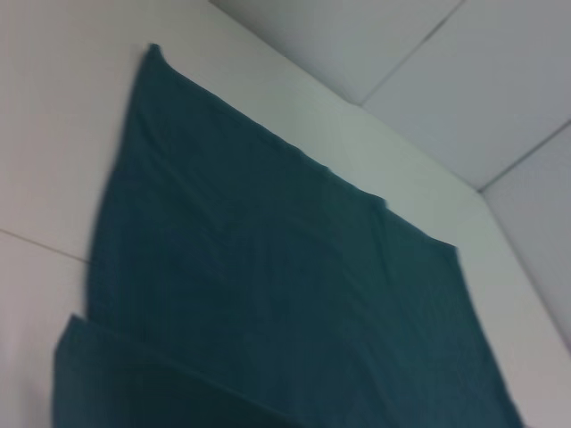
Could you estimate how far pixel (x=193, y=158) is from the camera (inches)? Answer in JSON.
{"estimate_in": 20.2}
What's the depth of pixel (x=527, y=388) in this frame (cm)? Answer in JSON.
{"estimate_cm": 70.8}
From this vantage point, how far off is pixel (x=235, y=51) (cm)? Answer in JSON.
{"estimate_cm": 77.2}
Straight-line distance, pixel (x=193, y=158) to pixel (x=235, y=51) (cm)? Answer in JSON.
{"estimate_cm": 31.6}
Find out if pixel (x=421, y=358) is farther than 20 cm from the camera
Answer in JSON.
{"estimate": true}
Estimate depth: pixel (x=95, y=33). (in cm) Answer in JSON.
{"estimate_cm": 54.9}
